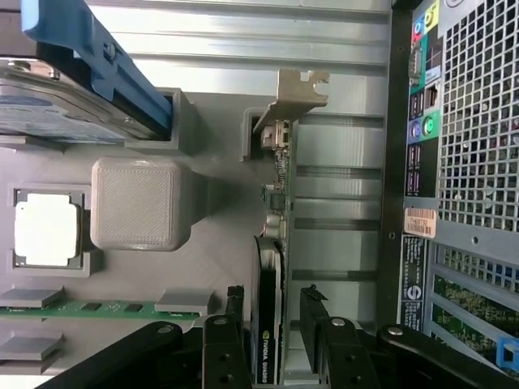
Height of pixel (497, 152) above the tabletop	10 centimeters
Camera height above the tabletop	24 centimeters
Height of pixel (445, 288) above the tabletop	4 centimeters
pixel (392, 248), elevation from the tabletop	2 centimeters
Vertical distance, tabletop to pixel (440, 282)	4 centimeters
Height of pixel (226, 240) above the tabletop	0 centimeters
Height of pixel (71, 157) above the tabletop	0 centimeters
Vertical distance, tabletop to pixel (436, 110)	6 centimeters
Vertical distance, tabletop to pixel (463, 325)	7 centimeters
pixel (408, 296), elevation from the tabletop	2 centimeters
